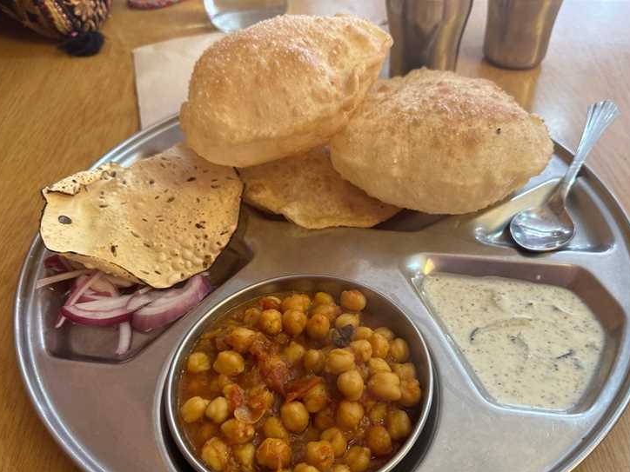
In the real world, how long is the puffed puri bread at (439, 143)?
(A) 12 centimeters (B) 6 centimeters (C) 24 centimeters
(A) 12 centimeters
